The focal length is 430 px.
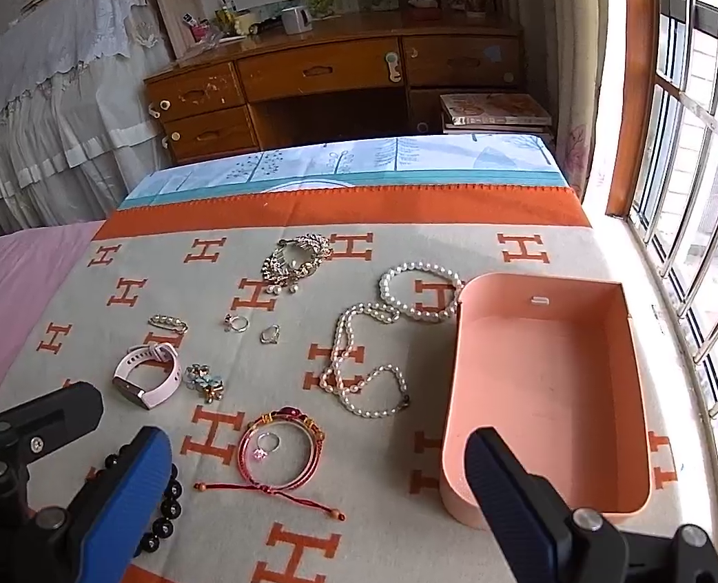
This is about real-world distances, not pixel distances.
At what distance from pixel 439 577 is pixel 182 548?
17.0 cm

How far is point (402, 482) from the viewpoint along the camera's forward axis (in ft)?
0.825

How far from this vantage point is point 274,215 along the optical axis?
494 millimetres

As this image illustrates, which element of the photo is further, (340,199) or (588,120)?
(588,120)

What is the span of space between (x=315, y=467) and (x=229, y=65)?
1.223 m

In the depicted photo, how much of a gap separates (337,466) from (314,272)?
200mm

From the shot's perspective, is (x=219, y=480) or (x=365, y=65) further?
(x=365, y=65)

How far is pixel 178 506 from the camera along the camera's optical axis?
24.4cm

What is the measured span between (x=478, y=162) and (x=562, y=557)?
1.726 ft

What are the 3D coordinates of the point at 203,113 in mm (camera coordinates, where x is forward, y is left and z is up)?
(1230, 496, 595)

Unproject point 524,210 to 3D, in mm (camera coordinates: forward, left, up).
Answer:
(435, -184, 91)

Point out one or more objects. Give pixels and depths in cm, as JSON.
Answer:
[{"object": "box", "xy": [548, 393], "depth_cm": 27.6}]

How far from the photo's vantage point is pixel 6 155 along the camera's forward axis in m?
1.264

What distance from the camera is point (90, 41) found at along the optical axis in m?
1.064

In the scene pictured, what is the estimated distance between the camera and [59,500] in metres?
0.253

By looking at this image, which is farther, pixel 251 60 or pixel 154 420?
pixel 251 60

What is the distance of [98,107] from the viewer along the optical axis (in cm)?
113.4

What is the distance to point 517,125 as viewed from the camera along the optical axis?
86.7 cm
